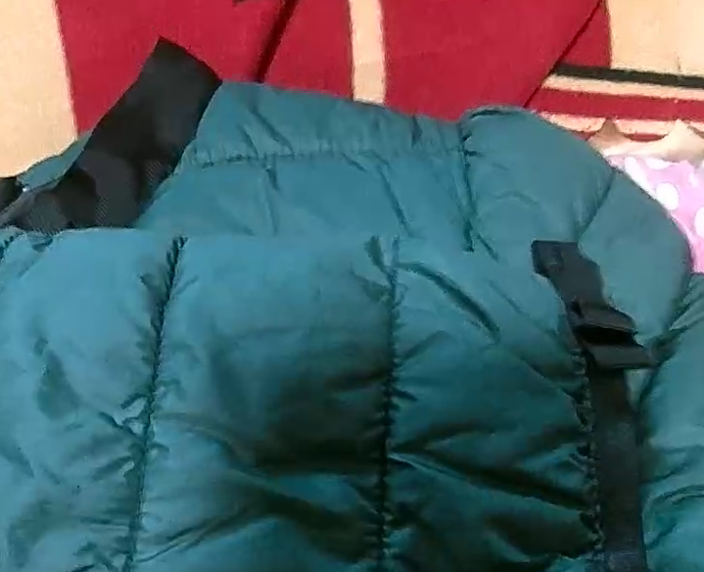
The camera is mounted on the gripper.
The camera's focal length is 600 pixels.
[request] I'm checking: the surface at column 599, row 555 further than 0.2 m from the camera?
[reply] No.
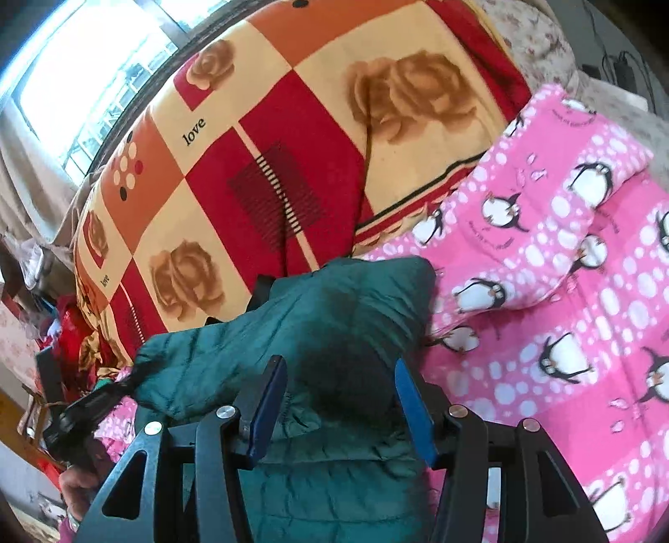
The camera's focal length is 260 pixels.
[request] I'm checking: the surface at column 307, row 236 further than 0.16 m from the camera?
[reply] Yes.
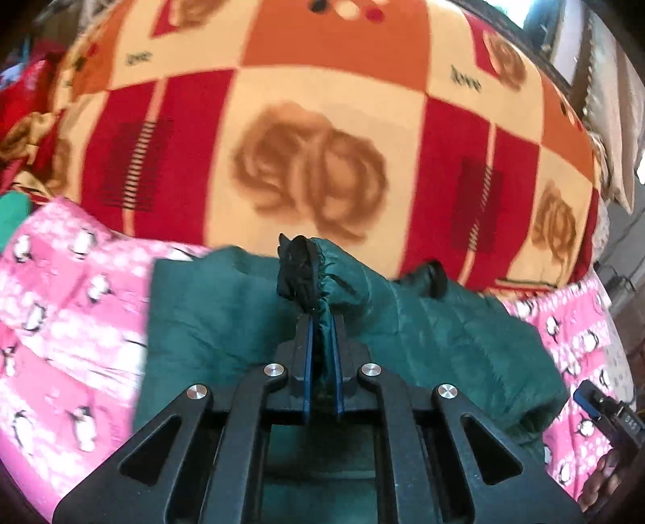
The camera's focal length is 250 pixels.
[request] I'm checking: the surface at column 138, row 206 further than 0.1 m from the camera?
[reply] Yes.
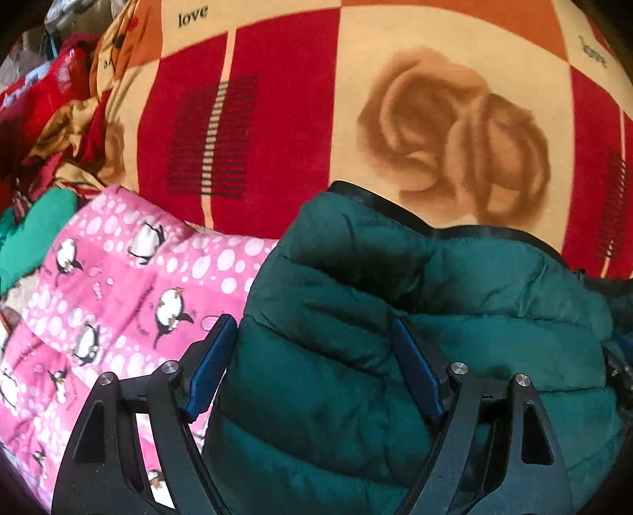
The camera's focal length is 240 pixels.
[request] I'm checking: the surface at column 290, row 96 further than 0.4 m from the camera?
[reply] No.
